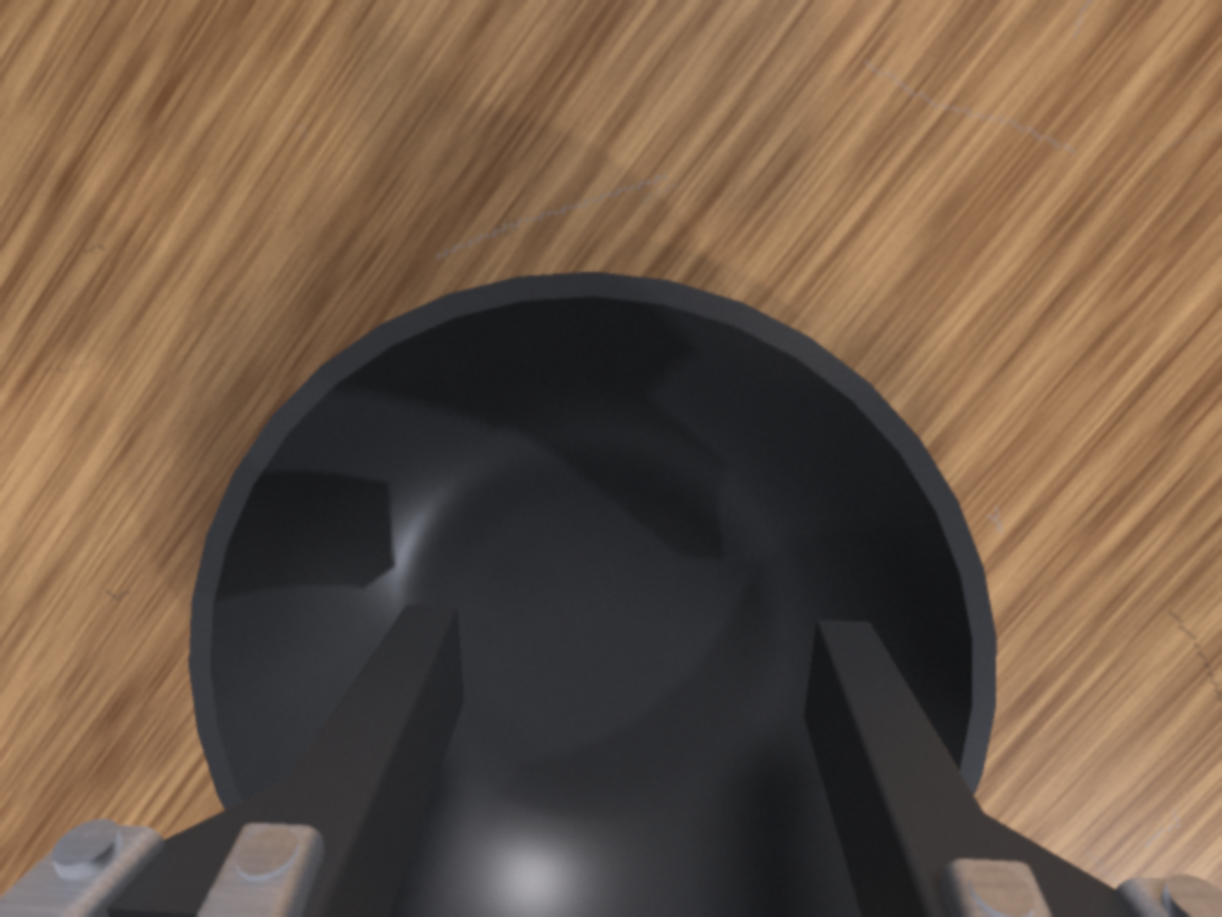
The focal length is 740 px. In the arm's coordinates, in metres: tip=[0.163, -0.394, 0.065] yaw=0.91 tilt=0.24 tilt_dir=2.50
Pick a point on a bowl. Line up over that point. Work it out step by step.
Bowl: pixel (593, 591)
Where the gripper would land: (635, 614)
Offset right in the image ≈ -0.007 m
Offset up in the image ≈ 0.004 m
Image right, in the arm's axes = (cos(yaw), sin(yaw)) = (cos(0.91), sin(0.91)) = (0.614, 0.790)
Image up, in the arm's axes = (-sin(yaw), cos(yaw)) = (-0.790, 0.614)
Move = offset right × image right + offset up × image up = -0.007 × (0.614, 0.790) + 0.004 × (-0.790, 0.614) = (-0.007, -0.003) m
Goal = tip + move = (0.163, -0.394) + (-0.007, -0.003) = (0.156, -0.397) m
Distance to move = √((-0.007)² + (-0.003)²) = 0.008 m
Lined up before moving (within 0.02 m)? 0.008 < 0.02, so yes
